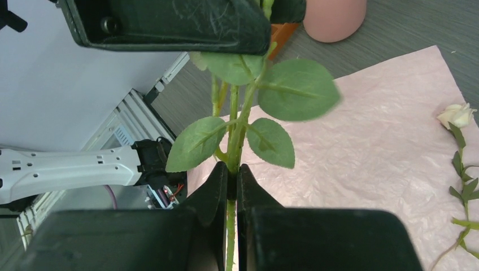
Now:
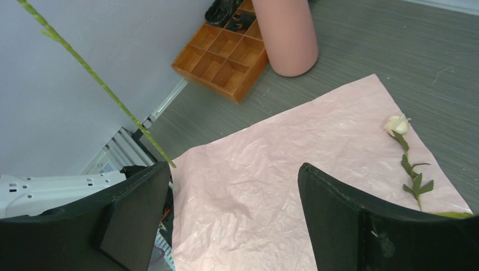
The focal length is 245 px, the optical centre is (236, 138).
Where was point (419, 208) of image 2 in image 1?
[466, 216]
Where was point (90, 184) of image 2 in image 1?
[100, 161]
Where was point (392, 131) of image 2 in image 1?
[448, 123]
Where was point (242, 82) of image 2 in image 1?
hidden
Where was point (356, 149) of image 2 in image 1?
[397, 139]
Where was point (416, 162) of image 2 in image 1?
[471, 163]
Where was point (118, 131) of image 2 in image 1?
[129, 92]
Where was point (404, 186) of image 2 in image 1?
[451, 188]
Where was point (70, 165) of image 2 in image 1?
[81, 127]
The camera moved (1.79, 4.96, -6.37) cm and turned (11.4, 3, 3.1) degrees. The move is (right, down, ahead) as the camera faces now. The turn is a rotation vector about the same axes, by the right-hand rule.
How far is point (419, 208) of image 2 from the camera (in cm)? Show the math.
In image 1: (466, 216)
Lens distortion: small
With the camera's turn undone = (466, 216) rotated by (-11.4, -3, -3.1) degrees = (465, 255)
Parallax in y = 255 - 208 = 47 px
Pixels from centre = 255 - 138 = 117 px
Depth = (focal length * move down - pixels from centre * move ahead) / parallax = (245 * 4.96 - 117 * (-6.37)) / 47 = (1215.2 - (-745.29)) / 47 = 1960.49 / 47 = 41.7 cm
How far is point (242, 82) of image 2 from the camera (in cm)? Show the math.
In image 1: hidden, so can't triangulate
Depth: about 62.1 cm
